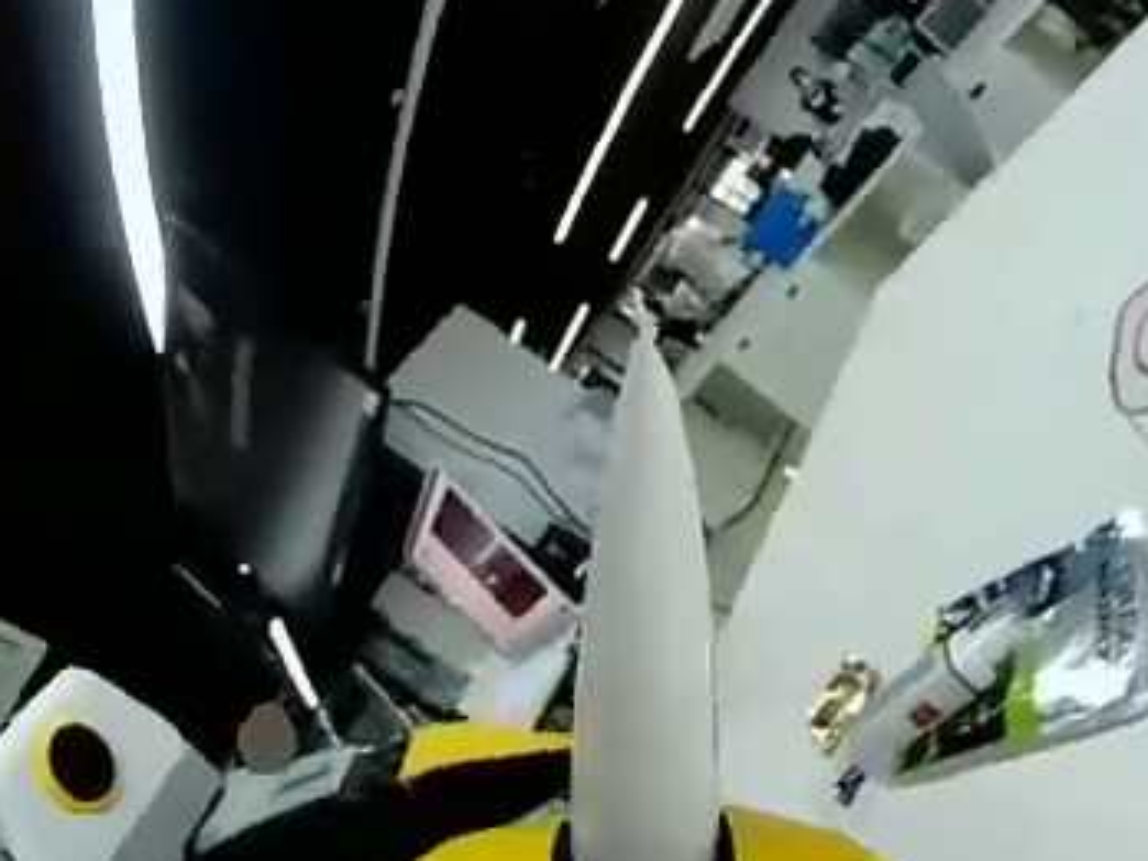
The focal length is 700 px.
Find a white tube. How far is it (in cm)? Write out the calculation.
Position in the image: (641, 710)
Edges: (575, 768), (714, 768)
Size in pixels = 714 - 575 = 139 px
Real size ~ 1.9 cm
Distance = focal length * real size / size in pixels = 700 * 1.9 / 139 = 9.6 cm
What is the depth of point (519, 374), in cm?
485.3
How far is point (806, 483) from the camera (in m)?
0.854
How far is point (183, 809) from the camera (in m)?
0.162
